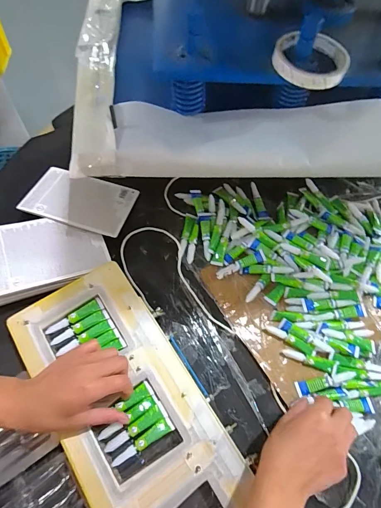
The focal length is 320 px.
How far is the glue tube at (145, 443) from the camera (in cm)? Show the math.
Opposite edges: (111, 461), (171, 422)
Physical span ~ 8.7 cm
Span in the image = sqrt((171 - 111)**2 + (461 - 422)**2) = 72 px
Depth = focal length * physical span / span in the image = 320 * 8.7 / 72 = 38.7 cm
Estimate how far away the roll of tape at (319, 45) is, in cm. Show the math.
Opposite edges: (271, 61), (350, 61)
Physical span ~ 9.9 cm
Span in the image = 350 - 271 = 79 px
Depth = focal length * physical span / span in the image = 320 * 9.9 / 79 = 40.1 cm
